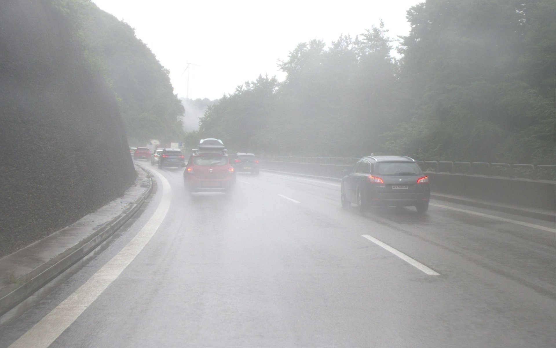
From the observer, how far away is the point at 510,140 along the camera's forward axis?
5478 cm

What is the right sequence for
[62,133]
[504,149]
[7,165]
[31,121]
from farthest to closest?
[504,149] → [62,133] → [31,121] → [7,165]

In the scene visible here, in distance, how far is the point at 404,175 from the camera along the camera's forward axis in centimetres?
2393

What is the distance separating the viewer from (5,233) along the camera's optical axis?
12502 millimetres

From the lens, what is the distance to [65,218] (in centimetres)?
1746

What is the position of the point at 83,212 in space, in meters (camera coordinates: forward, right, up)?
(19.41, -3.76, -0.81)

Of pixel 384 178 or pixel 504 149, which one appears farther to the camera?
pixel 504 149

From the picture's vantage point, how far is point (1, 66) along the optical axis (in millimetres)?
15327

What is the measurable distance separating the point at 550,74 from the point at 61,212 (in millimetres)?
43403

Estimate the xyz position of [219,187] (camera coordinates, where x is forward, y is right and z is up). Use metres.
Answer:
(32.05, -1.83, -0.54)

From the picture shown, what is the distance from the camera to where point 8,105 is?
1533 cm

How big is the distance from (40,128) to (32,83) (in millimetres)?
905

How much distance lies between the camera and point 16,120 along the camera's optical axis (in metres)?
15.4

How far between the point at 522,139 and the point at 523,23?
1206 cm

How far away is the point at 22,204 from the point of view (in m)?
14.1

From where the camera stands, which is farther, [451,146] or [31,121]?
[451,146]

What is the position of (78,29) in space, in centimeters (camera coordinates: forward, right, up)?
(2775, -552, 390)

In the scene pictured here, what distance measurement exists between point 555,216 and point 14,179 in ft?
43.3

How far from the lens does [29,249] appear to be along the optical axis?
1365cm

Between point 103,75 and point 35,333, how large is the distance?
2464 cm

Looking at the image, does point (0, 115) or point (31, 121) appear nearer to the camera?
point (0, 115)

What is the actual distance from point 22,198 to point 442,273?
19.8 ft

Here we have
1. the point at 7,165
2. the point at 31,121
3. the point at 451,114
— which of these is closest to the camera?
the point at 7,165
